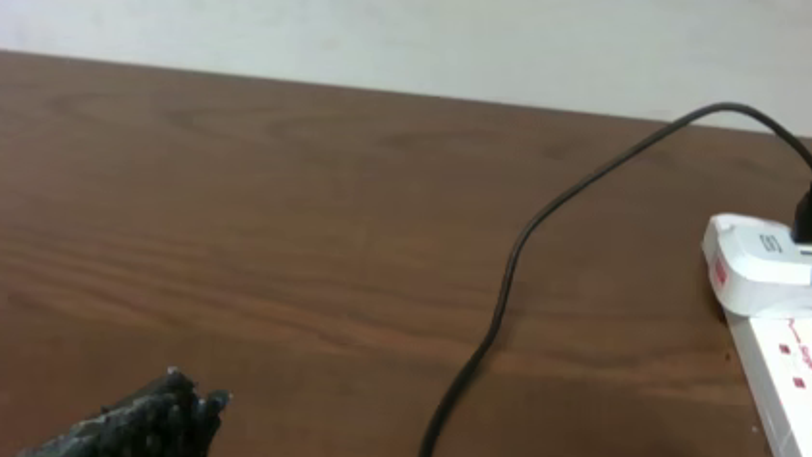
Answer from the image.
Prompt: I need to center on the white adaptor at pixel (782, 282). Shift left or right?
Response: right

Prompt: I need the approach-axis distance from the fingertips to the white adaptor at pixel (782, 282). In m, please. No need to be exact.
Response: It's 0.20m.

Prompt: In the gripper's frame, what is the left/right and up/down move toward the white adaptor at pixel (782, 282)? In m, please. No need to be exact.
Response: It's 0.15m to the right and 0.10m down in the gripper's frame.

